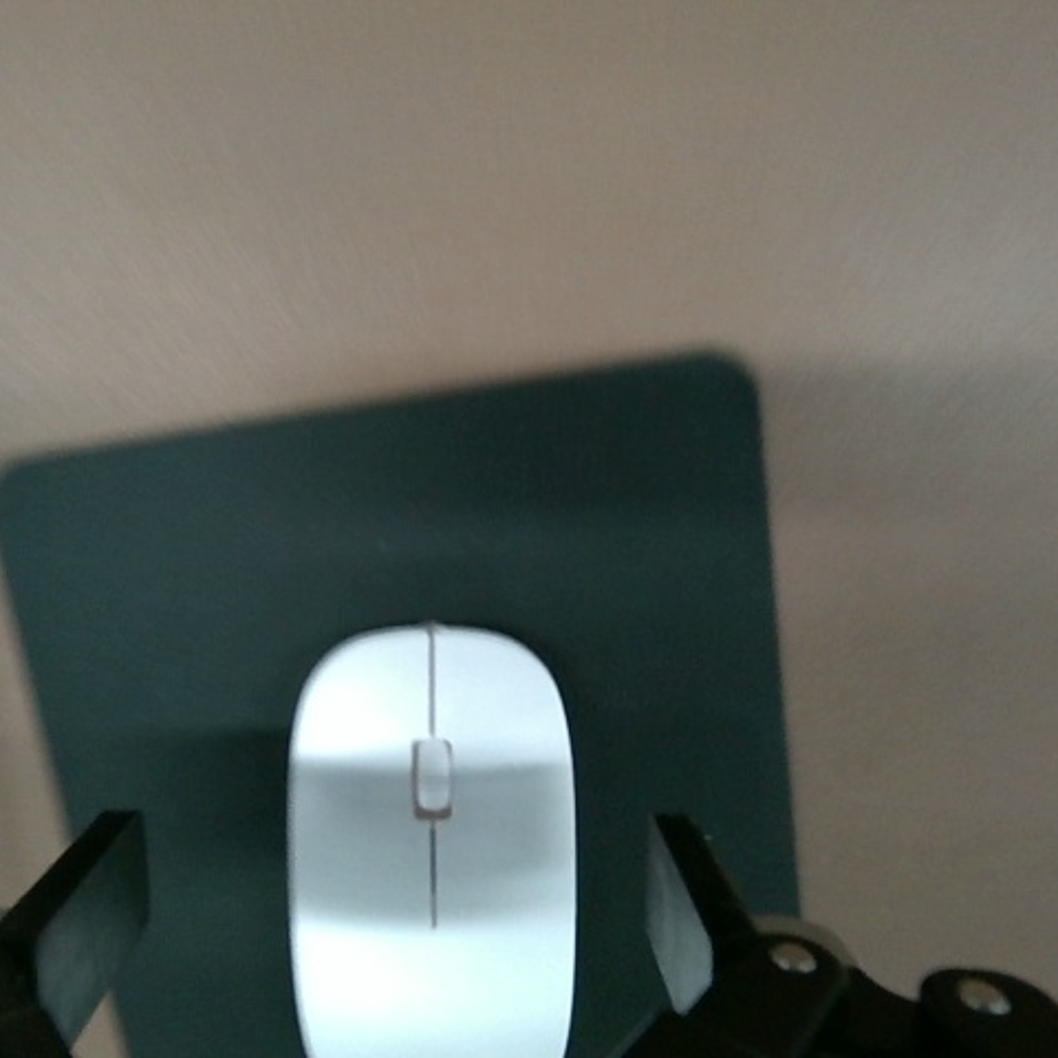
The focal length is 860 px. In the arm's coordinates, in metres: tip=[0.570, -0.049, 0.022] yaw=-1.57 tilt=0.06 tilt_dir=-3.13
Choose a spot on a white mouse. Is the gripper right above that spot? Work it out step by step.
White mouse: pixel (430, 816)
Going straight down, the gripper lands at: (398, 846)
Error right in the picture ≈ 0.006 m
Error up in the picture ≈ 0.006 m
Picture right, in the arm's axes = (cos(yaw), sin(yaw)) = (cos(-1.57), sin(-1.57)) = (0.001, -1.000)
Picture up, in the arm's axes = (-sin(yaw), cos(yaw)) = (1.000, 0.001)
Move = error right * picture right + error up * picture up = 0.006 * (0.001, -1.000) + 0.006 * (1.000, 0.001) = (0.006, -0.006) m
Goal = tip + move = (0.570, -0.049) + (0.006, -0.006) = (0.576, -0.055) m
Distance to move = sqrt(0.006^2 + (-0.006)^2) = 0.008 m
Lined up (within 0.02 m)? 0.008 < 0.02, so yes
